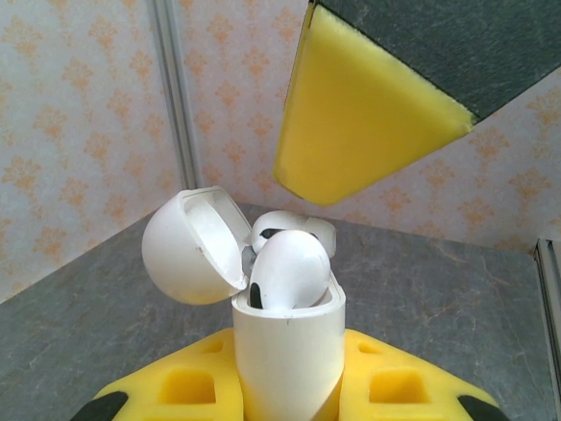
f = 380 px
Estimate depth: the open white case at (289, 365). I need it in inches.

about 2.7 in

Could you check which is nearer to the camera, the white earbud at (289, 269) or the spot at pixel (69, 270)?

the white earbud at (289, 269)

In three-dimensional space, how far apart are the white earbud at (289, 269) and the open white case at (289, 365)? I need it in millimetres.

about 17 mm

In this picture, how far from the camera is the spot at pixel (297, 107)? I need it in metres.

about 0.075 m

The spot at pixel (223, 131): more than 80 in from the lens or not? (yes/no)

no

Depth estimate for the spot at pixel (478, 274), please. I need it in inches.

about 21.8 in

